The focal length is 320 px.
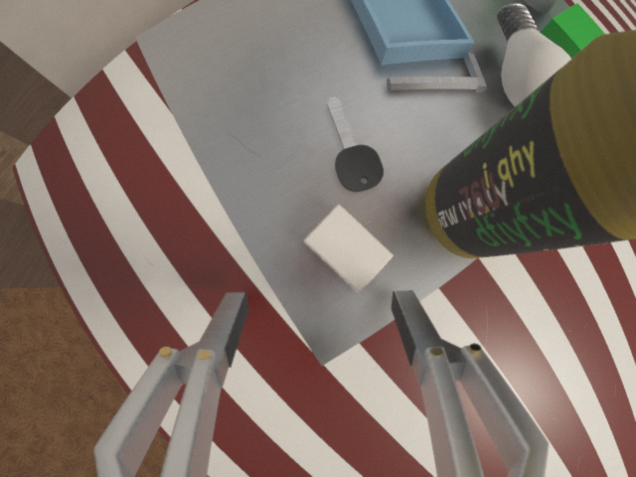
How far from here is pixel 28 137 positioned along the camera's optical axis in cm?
112.1

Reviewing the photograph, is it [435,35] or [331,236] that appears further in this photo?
[435,35]

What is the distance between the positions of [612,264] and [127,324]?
33.2 centimetres

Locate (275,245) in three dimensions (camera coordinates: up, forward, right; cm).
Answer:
(-0.4, 16.5, -2.2)

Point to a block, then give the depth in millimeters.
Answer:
(348, 248), 152 millimeters

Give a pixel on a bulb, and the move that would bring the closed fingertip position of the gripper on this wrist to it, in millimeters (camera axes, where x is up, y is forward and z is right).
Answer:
[526, 54], offset (135, -8, 119)

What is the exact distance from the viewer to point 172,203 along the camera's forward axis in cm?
16.7

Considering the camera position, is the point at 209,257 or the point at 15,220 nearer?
the point at 209,257

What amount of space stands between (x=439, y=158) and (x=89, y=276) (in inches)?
8.69

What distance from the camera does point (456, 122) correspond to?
17.5 cm

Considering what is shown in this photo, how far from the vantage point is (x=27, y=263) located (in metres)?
1.06

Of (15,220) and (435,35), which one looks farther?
(15,220)

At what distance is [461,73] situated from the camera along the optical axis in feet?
0.59

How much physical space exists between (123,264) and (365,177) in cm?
14.6

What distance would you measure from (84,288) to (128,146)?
92 millimetres

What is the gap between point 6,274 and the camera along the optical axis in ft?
3.44

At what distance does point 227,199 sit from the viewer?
0.550 ft

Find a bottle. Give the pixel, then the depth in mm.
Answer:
(549, 164), 69 mm

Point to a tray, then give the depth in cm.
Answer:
(413, 28), 17.9 cm

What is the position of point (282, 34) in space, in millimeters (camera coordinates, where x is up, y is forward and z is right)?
(133, 180, -23)

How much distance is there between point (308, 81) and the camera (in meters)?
0.18

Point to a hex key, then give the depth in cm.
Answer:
[443,81], 17.0 cm
